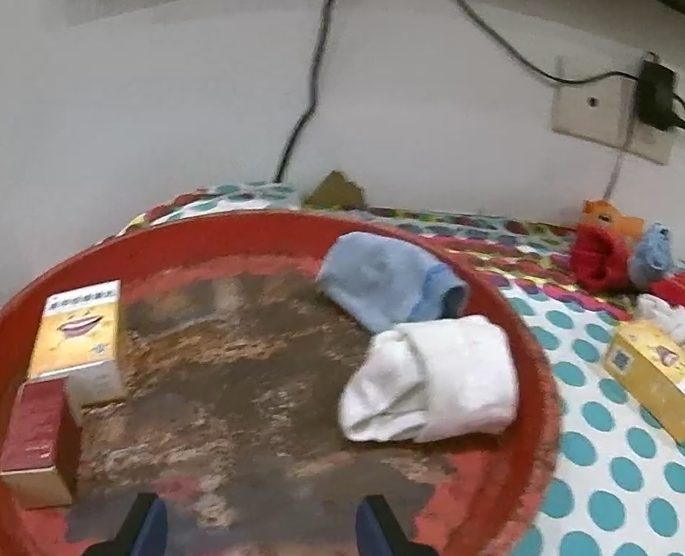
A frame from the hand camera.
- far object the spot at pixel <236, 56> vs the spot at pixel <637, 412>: the spot at pixel <236, 56>
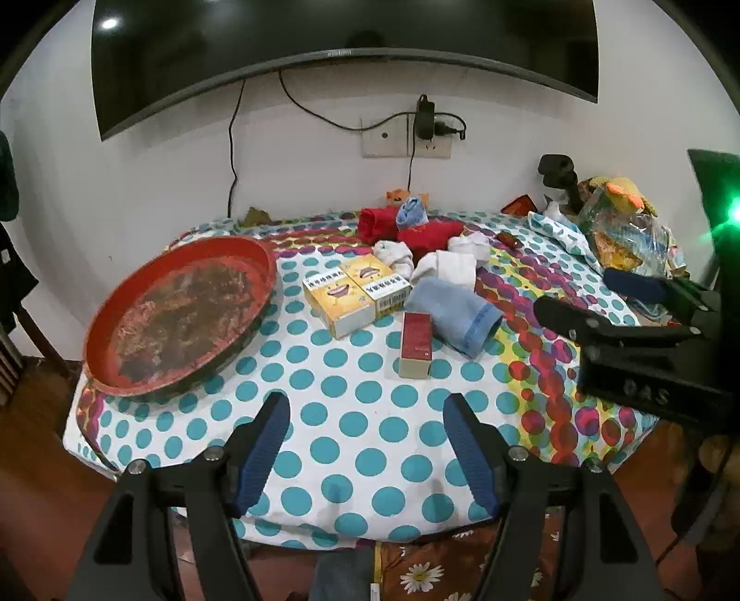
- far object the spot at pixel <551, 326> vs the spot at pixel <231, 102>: the spot at pixel <231, 102>
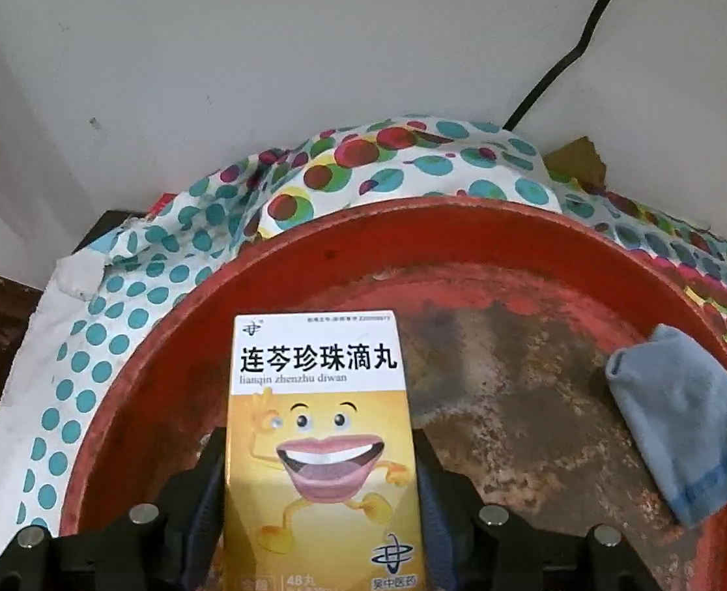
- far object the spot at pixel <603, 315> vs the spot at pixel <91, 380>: the spot at pixel <91, 380>
